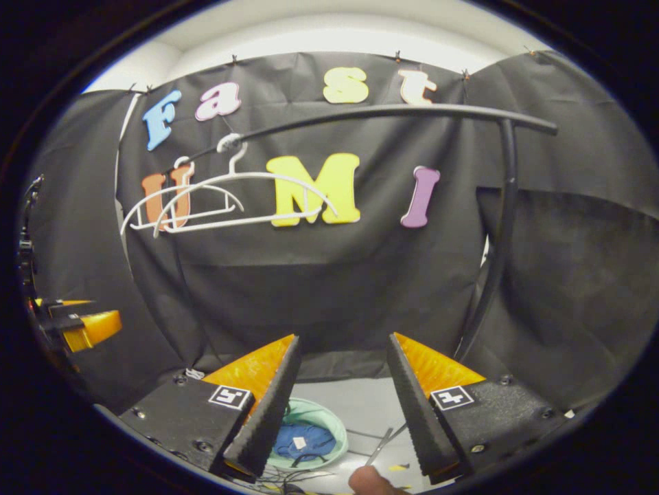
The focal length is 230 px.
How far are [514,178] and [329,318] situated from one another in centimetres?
105.4

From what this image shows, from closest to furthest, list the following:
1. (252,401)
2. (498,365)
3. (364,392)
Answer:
(252,401) < (498,365) < (364,392)

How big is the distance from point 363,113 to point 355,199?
636 millimetres

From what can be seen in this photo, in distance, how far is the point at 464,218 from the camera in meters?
0.889

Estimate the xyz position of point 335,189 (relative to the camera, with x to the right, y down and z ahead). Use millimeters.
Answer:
(20, -254, 822)

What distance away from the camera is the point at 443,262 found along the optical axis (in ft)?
3.202

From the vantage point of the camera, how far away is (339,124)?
76.1cm

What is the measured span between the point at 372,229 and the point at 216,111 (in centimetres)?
91.2

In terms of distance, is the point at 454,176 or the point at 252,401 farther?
the point at 454,176

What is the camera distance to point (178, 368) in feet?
2.976

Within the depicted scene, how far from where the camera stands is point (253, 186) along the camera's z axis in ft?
2.632

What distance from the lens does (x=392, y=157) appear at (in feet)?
2.693

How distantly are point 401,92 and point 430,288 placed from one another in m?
1.110

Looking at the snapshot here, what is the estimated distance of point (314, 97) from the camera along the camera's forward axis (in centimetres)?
71.8

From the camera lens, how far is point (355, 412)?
34.26 inches

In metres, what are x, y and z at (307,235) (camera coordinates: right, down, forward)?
(-0.091, -0.055, 0.888)

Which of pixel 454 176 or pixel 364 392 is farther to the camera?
pixel 364 392

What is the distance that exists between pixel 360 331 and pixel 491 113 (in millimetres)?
1204

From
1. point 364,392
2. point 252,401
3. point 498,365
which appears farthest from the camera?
point 364,392

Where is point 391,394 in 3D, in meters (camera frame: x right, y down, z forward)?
(0.344, 0.971, 0.967)

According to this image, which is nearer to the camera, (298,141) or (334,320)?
(298,141)

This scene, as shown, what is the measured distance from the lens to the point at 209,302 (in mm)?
926

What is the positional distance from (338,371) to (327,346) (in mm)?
262
